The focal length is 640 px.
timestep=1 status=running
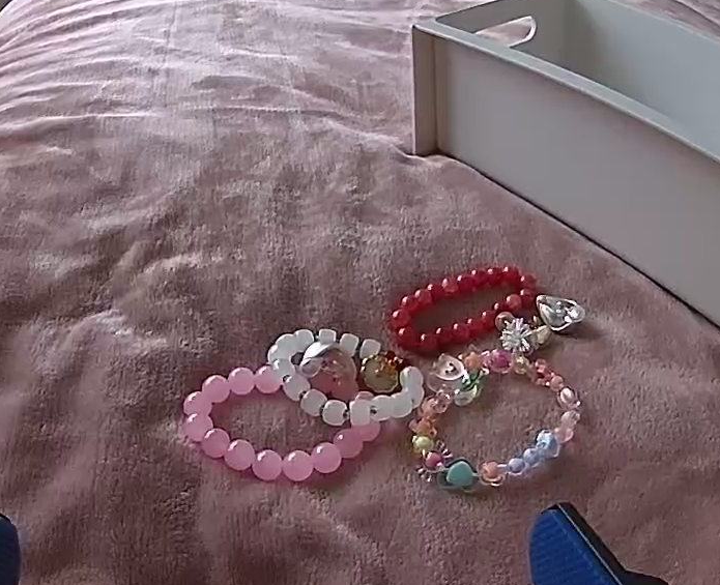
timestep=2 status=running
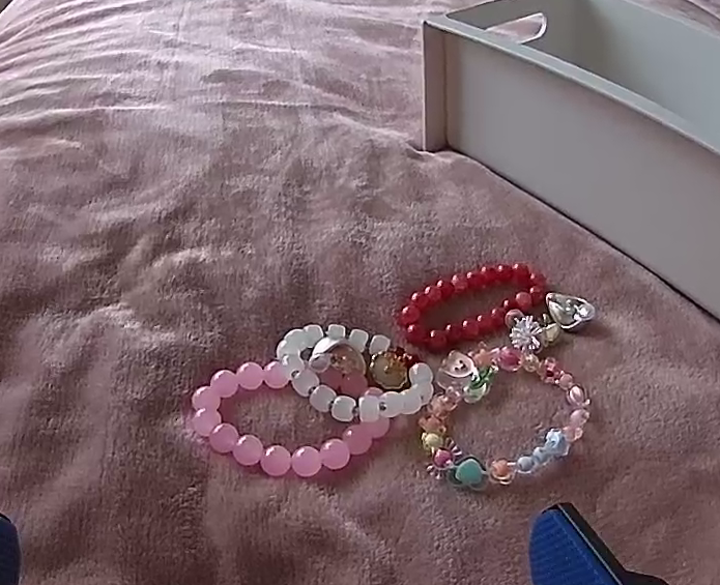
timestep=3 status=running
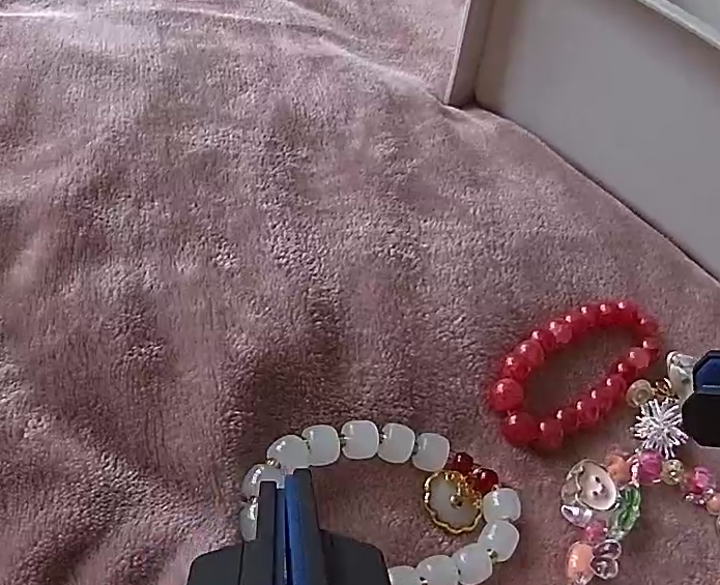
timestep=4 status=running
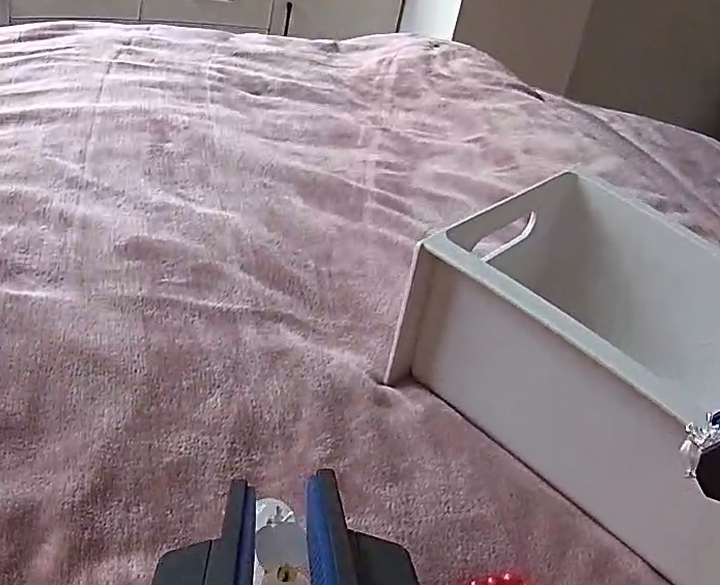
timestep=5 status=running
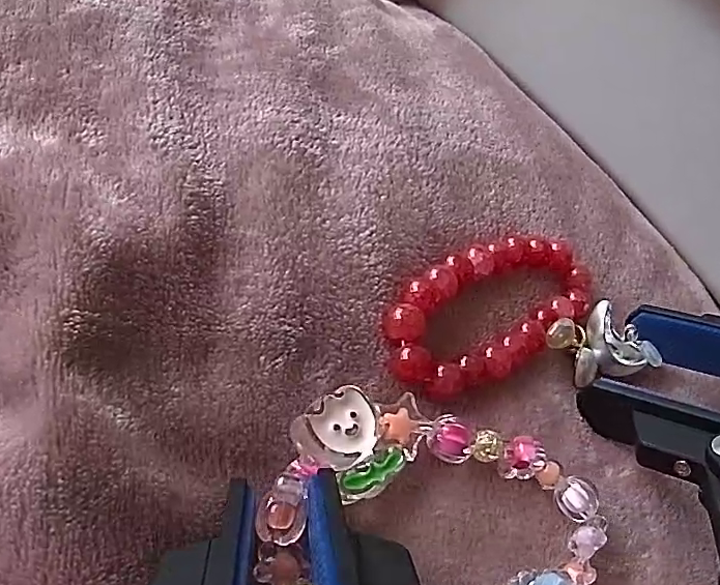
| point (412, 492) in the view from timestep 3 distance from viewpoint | 160 millimetres. |
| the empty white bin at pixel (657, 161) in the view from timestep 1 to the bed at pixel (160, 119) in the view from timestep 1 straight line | 329 millimetres. |
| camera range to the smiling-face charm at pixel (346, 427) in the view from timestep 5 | 137 millimetres. |
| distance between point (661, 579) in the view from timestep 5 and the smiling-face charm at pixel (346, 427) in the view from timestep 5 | 103 millimetres. |
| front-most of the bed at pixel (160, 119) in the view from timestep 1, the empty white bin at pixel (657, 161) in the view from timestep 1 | The empty white bin. |
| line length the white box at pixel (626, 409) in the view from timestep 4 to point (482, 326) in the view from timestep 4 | 86 millimetres. |
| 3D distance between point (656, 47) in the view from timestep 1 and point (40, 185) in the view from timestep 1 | 447 millimetres. |
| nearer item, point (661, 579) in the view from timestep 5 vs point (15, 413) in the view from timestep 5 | Point (15, 413) in the view from timestep 5. |
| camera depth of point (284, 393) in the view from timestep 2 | 269 millimetres. |
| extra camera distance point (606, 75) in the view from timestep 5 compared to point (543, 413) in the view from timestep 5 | 60 millimetres. |
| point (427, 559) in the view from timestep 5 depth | 129 millimetres. |
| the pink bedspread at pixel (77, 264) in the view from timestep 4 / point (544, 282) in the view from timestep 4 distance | 327 millimetres. |
